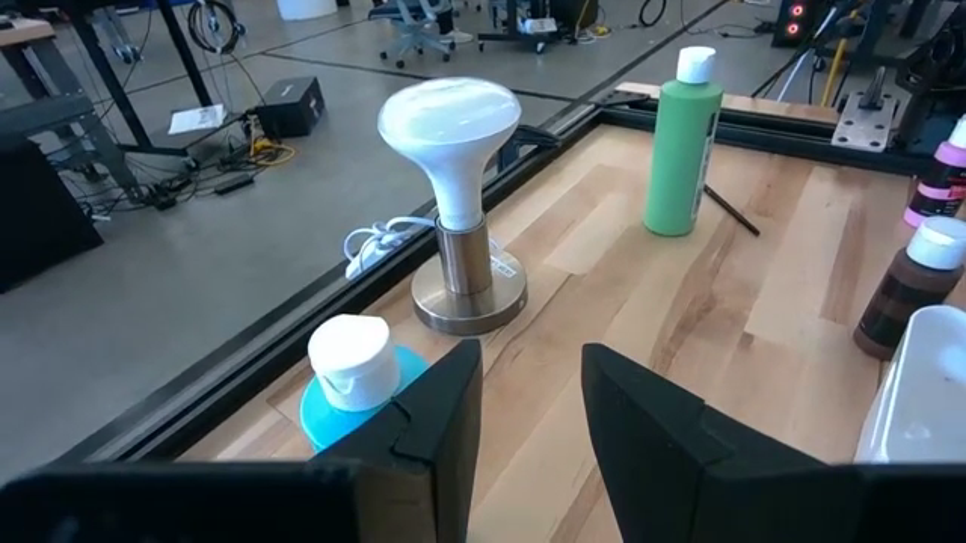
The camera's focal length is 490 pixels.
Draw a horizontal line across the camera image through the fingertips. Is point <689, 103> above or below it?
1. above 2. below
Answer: 1. above
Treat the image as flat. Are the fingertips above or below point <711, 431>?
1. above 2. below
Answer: 1. above
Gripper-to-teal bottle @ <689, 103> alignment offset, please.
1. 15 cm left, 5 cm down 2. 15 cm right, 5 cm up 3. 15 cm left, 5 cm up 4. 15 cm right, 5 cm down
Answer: 2. 15 cm right, 5 cm up
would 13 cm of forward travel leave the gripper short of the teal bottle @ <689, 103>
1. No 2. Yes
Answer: 2. Yes
